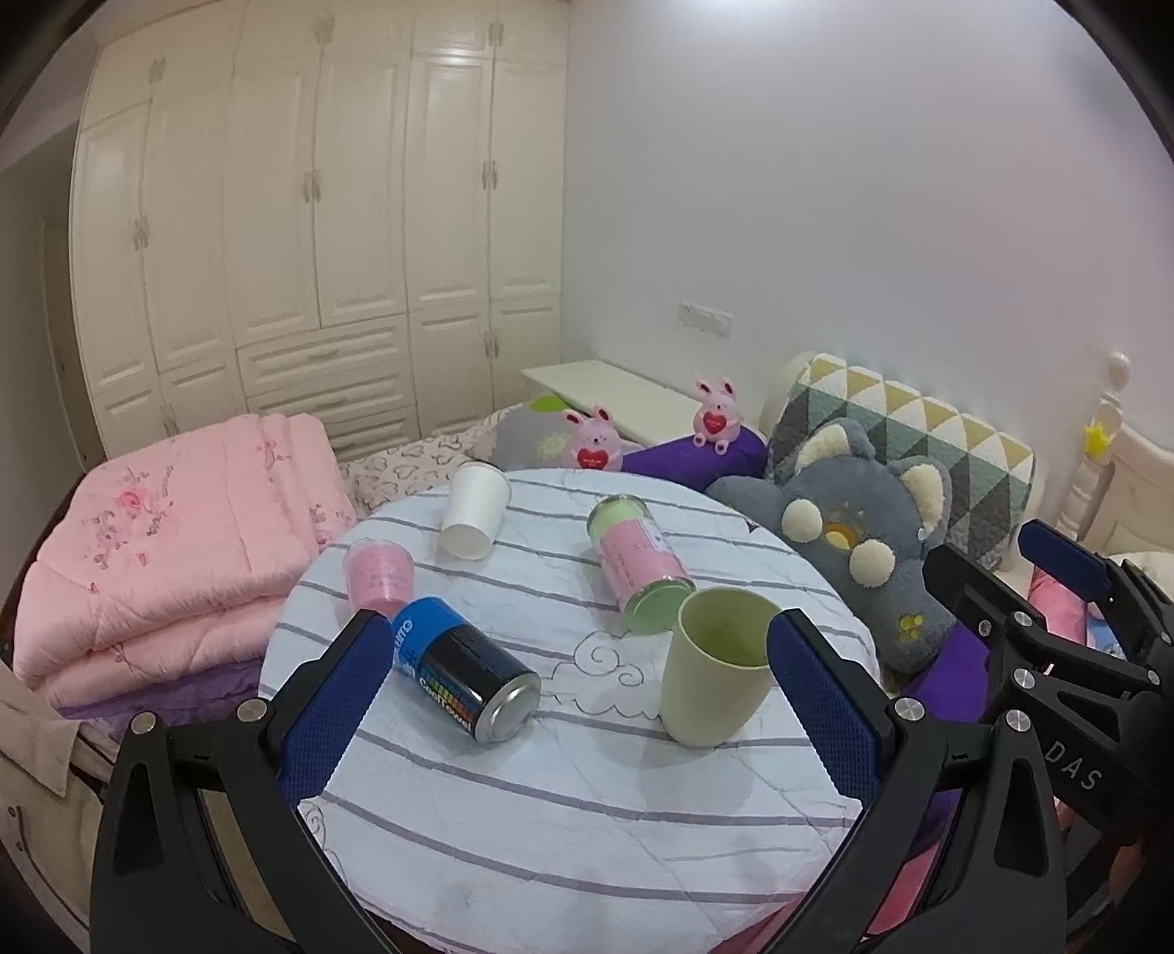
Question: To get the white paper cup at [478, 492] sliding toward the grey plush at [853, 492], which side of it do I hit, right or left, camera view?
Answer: left

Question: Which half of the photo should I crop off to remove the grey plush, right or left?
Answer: right

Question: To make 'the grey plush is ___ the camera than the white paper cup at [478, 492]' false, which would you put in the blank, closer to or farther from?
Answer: closer to

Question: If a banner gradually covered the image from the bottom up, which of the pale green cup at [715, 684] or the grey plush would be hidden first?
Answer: the pale green cup

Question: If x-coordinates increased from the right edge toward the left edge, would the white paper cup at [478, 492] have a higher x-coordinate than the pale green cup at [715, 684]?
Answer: yes

